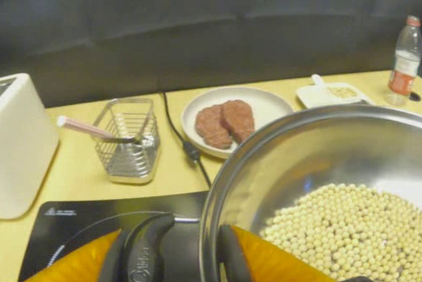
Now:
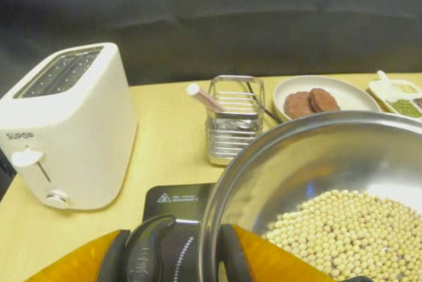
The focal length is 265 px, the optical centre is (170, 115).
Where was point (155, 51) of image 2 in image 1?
[75, 74]
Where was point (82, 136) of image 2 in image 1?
out of view
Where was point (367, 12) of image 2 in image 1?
[297, 15]
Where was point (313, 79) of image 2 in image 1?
[232, 90]
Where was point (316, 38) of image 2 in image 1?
[238, 47]
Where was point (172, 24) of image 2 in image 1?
[89, 46]
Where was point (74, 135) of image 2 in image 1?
out of view
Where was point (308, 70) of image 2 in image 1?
[234, 80]
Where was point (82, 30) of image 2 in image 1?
[13, 57]
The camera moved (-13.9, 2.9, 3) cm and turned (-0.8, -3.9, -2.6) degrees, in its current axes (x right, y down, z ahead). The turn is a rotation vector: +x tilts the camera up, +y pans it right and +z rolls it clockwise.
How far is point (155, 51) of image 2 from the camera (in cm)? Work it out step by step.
In image 1: (75, 74)
Lens distortion: too large to triangulate
Estimated depth ≈ 57.3 cm
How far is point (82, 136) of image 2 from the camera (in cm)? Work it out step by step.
In image 1: out of view, so can't triangulate
Estimated depth ≈ 29.1 cm
